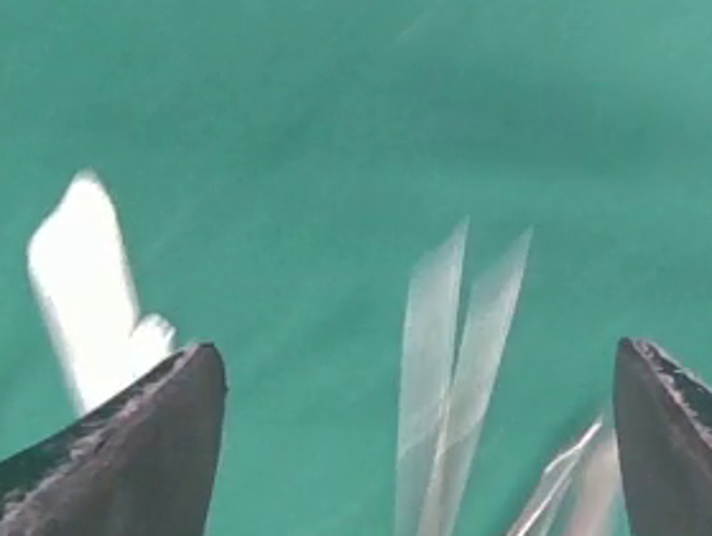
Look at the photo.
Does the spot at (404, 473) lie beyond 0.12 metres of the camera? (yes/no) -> yes
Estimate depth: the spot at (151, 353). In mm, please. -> 275 millimetres
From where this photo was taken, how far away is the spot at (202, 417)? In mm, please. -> 137 millimetres
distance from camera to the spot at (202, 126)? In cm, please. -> 24.9 centimetres
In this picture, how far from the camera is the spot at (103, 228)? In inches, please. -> 10.4 inches
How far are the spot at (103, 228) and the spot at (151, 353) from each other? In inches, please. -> 1.4 inches
